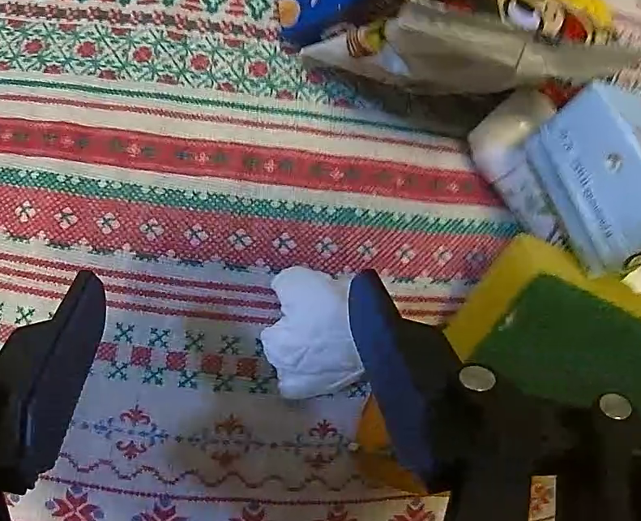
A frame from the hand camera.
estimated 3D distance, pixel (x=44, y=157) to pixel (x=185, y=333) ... 8 centimeters
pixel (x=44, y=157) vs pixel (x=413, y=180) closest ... pixel (x=44, y=157)
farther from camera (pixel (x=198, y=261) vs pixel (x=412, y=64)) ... pixel (x=198, y=261)
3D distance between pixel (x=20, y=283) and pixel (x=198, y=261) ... 6 centimeters
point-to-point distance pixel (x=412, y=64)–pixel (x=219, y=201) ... 8 centimeters
